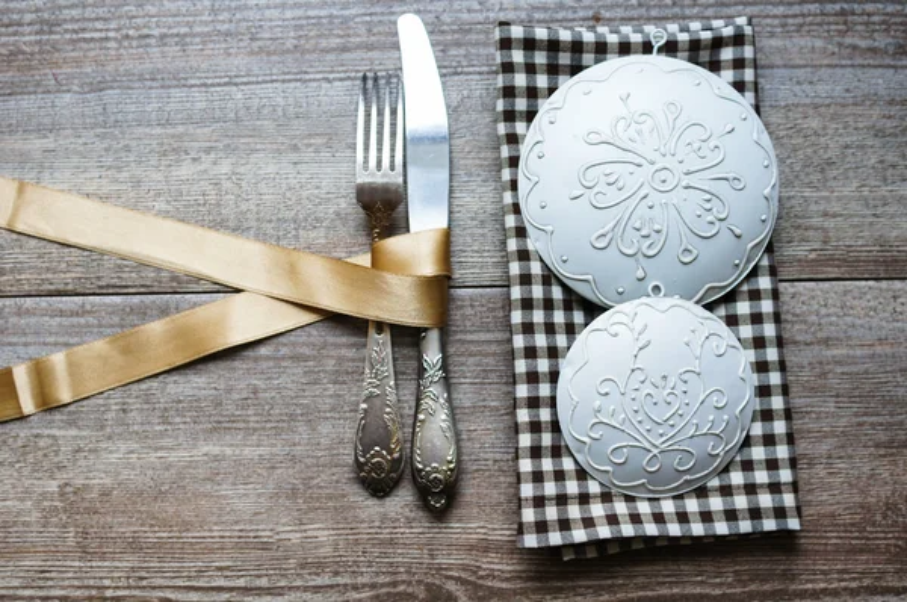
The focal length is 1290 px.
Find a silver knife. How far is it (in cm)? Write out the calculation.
Pixel: (430, 215)
Opposite edges: (420, 20), (439, 505)
Size in pixels = sqrt((439 - 420)^2 + (505 - 20)^2) = 485 px
Real size: about 21.7 cm
Depth = focal length * real size / size in pixels = 1290 * 21.7 / 485 = 57.7 cm
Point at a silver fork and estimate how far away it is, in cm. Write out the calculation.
Pixel: (378, 356)
Opposite edges: (375, 74), (378, 495)
Size in pixels = sqrt((378 - 375)^2 + (495 - 74)^2) = 421 px
Real size: about 18.5 cm
Depth = focal length * real size / size in pixels = 1290 * 18.5 / 421 = 56.7 cm
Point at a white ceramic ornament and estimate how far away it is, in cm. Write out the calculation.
Pixel: (649, 183)
Opposite edges: (522, 153), (776, 214)
Size in pixels = sqrt((776 - 522)^2 + (214 - 153)^2) = 261 px
Real size: about 11.3 cm
Depth = focal length * real size / size in pixels = 1290 * 11.3 / 261 = 55.9 cm
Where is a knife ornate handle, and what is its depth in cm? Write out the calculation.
Pixel: (434, 427)
Opposite edges: (431, 328), (437, 510)
Size in pixels = sqrt((437 - 431)^2 + (510 - 328)^2) = 182 px
Real size: about 7.9 cm
Depth = focal length * real size / size in pixels = 1290 * 7.9 / 182 = 56.0 cm
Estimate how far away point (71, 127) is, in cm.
59.9
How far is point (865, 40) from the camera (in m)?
0.605
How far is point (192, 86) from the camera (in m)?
0.599
